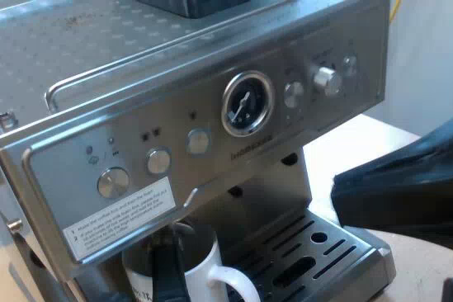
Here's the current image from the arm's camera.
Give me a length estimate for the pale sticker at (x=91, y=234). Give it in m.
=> 0.068 metres
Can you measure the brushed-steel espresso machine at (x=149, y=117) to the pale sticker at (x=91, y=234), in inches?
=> 3.0 inches
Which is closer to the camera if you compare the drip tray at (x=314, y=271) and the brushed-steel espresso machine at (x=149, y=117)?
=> the brushed-steel espresso machine
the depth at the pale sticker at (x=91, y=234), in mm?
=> 291 millimetres
